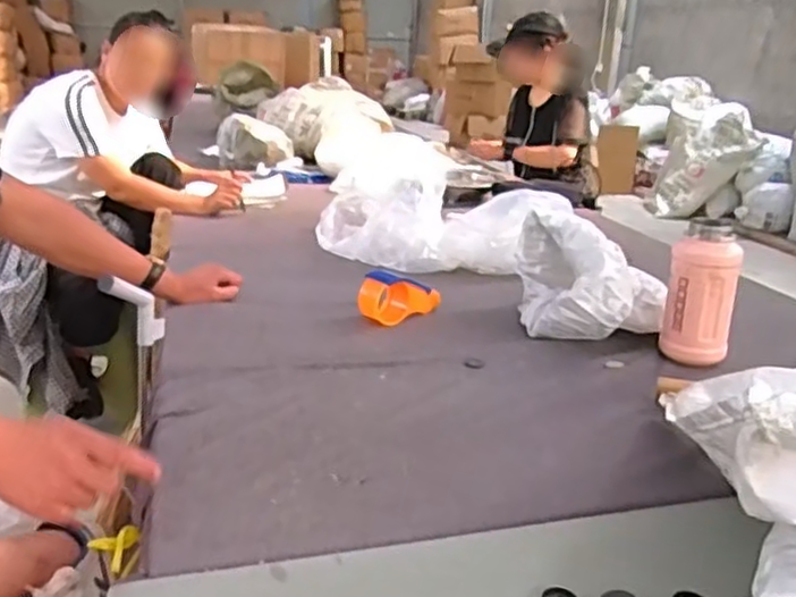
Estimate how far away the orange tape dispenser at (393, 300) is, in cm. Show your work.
Opposite edges: (356, 298), (441, 298)
Physical size ≈ 14.6 cm
Apparent size = 441 - 356 = 85 px
Focal length ≈ 760 px
Depth = focal length × physical size / apparent size = 760 × 14.6 / 85 = 130.5 cm
